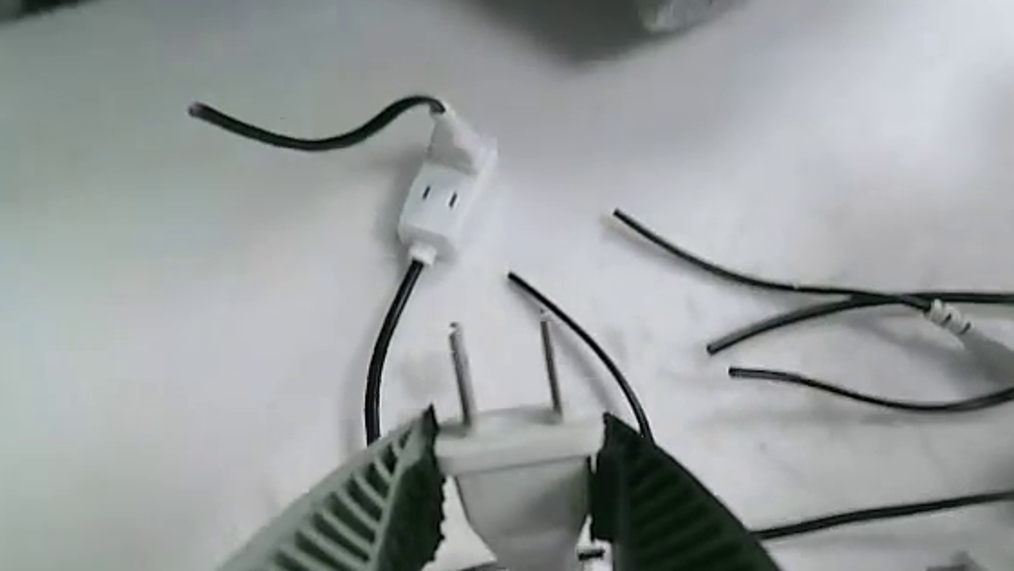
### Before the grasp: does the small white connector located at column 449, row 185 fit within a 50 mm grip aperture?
yep

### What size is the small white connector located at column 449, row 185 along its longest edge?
57 mm

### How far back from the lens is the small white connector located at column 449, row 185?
323 mm

